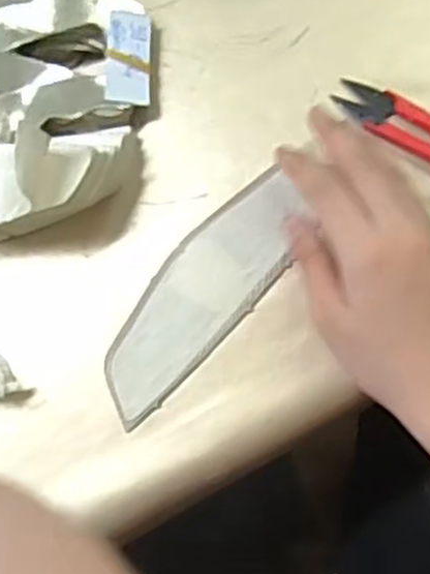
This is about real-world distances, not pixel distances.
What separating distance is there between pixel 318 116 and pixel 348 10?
0.248 feet

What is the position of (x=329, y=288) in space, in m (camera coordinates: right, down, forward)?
(0.056, 0.001, 0.380)

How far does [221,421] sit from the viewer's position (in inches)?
16.40

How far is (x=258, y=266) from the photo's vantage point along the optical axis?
427 millimetres

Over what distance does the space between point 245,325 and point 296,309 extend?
0.029 m

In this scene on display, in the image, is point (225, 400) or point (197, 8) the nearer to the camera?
point (225, 400)

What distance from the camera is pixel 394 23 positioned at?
17.50 inches

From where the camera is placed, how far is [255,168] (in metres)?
0.438

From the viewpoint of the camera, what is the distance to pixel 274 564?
1.766ft

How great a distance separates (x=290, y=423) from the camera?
414mm

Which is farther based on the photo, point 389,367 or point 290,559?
point 290,559

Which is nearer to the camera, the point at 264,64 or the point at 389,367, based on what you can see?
the point at 389,367

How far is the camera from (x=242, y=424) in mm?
415

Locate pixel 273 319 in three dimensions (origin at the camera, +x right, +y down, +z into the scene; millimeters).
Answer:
(32, 17, 420)

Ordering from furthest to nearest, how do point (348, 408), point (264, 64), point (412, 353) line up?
point (264, 64)
point (348, 408)
point (412, 353)

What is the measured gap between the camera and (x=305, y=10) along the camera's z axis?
0.453 m

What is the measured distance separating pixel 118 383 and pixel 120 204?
0.333 feet

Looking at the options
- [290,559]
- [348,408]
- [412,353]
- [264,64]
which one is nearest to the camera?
[412,353]

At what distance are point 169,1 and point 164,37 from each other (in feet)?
0.068

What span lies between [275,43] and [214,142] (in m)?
0.065

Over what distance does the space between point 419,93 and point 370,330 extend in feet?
0.479

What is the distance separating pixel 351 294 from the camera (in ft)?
1.216

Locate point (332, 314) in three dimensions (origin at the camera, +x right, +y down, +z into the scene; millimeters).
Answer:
(57, 14, 376)
